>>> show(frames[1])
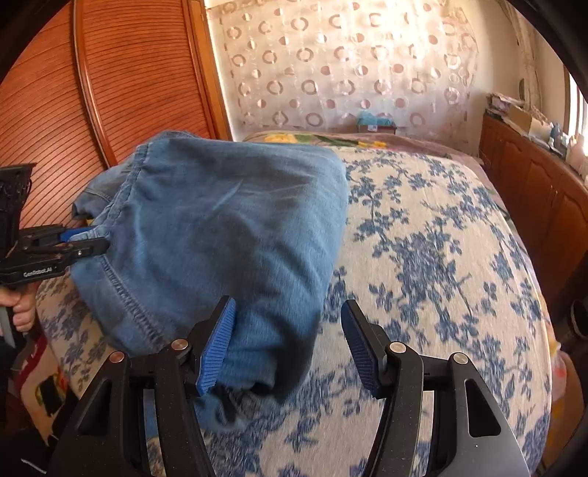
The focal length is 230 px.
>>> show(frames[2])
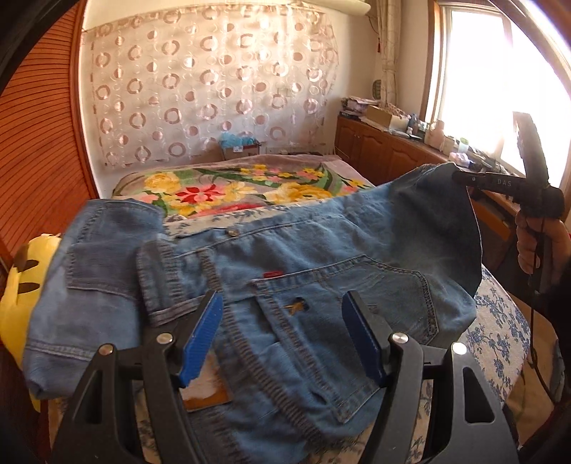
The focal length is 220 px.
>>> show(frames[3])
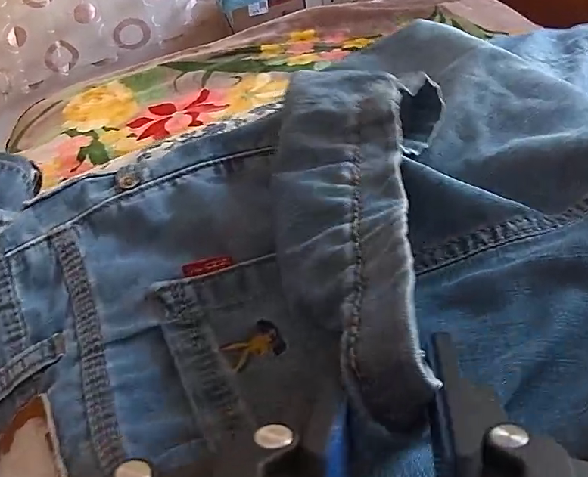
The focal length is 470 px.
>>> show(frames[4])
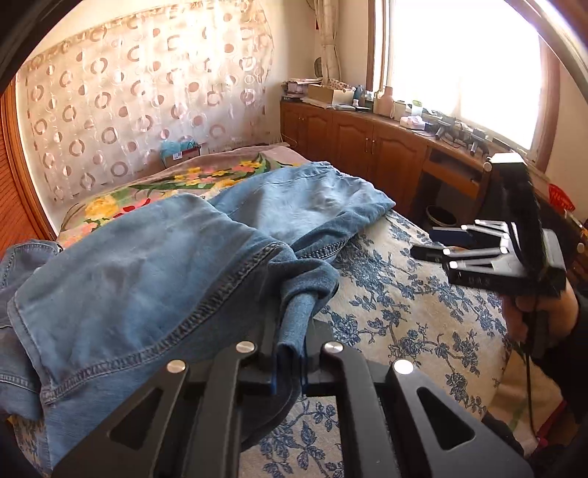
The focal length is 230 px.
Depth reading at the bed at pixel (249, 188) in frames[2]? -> 1026mm.
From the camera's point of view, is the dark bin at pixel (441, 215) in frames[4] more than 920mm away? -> Yep.
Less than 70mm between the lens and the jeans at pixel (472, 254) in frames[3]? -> Nope.
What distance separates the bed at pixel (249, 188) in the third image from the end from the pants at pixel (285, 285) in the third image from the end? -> 873mm.
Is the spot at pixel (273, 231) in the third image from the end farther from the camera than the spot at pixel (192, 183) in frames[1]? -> Yep.
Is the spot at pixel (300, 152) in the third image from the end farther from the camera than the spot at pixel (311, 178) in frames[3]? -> Yep.
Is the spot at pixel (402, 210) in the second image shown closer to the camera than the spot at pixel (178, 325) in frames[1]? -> Nope.
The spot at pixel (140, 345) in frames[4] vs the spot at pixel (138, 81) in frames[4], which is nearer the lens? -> The spot at pixel (140, 345) in frames[4].
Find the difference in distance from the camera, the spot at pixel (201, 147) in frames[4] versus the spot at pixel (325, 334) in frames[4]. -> 1652mm.
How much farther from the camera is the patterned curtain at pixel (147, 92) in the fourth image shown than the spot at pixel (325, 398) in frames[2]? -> 1058mm.
